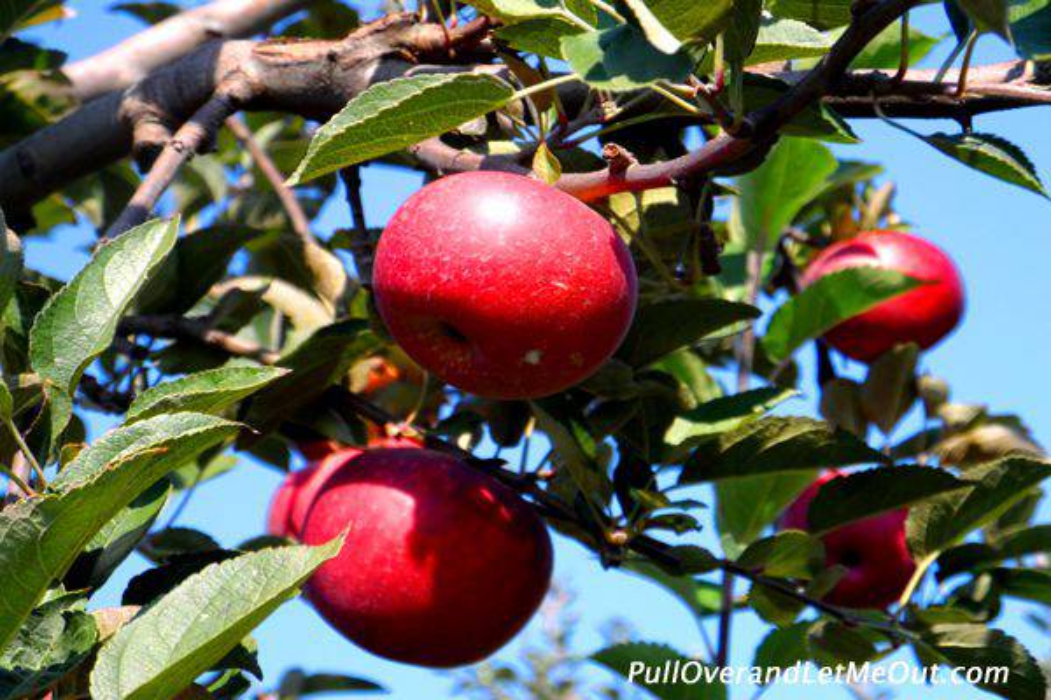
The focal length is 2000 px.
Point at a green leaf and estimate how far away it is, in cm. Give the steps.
Position in the image: (398, 118)
Endpoints: (289, 179), (501, 81)
Size in pixels = √((501 − 289)² + (179 − 81)²) = 234 px
Actual size ≈ 6.8 cm
Depth = focal length × actual size / size in pixels = 2000 × 6.8 / 234 = 58.1 cm
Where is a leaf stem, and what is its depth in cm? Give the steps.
Position in the image: (543, 86)
Endpoints: (508, 98), (575, 76)
Size in pixels = √((575 − 508)² + (98 − 76)²) = 71 px
Actual size ≈ 2.1 cm
Depth = focal length × actual size / size in pixels = 2000 × 2.1 / 71 = 59.2 cm
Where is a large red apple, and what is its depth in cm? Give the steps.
Position in the image: (503, 284)
Endpoints: (377, 249), (629, 319)
Size in pixels = √((629 − 377)² + (319 − 249)²) = 262 px
Actual size ≈ 7.9 cm
Depth = focal length × actual size / size in pixels = 2000 × 7.9 / 262 = 60.3 cm
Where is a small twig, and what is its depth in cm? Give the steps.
Position in the image: (174, 161)
Endpoints: (111, 237), (226, 95)
Size in pixels = √((226 − 111)² + (237 − 95)²) = 183 px
Actual size ≈ 6.5 cm
Depth = focal length × actual size / size in pixels = 2000 × 6.5 / 183 = 71.0 cm
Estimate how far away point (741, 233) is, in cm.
99.6
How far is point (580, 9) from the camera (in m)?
0.608
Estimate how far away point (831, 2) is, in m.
0.626
